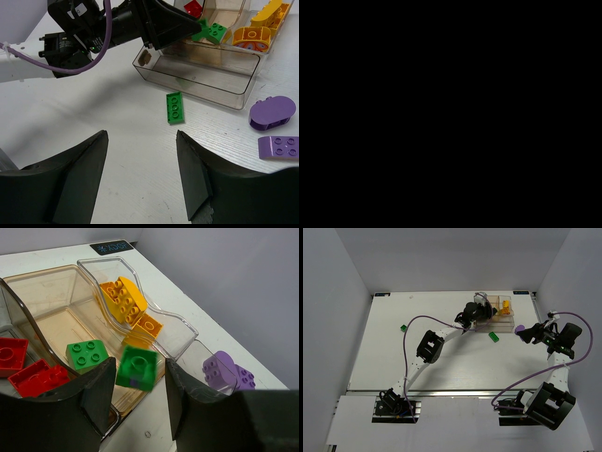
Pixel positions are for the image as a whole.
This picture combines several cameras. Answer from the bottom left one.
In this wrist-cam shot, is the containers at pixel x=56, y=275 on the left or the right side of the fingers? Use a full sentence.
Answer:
To bring the tool in line with the containers at pixel x=56, y=275, nudge it left.
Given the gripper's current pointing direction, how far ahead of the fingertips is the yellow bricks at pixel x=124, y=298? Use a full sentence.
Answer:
Along the tool axis, the yellow bricks at pixel x=124, y=298 sits beyond the tool tip by 4.6 in.
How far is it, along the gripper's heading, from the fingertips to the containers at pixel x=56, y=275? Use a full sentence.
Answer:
Moving straight along its axis, the tool tip reaches the level of the containers at pixel x=56, y=275 after 4.0 in.
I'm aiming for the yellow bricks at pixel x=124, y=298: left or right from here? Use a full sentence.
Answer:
With respect to the fingers, the yellow bricks at pixel x=124, y=298 is located on the left.
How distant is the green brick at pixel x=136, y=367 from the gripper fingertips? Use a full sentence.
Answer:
From the fingertips, the distance to the green brick at pixel x=136, y=367 comes to 0.3 in.
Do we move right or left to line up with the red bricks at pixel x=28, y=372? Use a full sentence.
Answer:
The red bricks at pixel x=28, y=372 is positioned to the gripper's left.
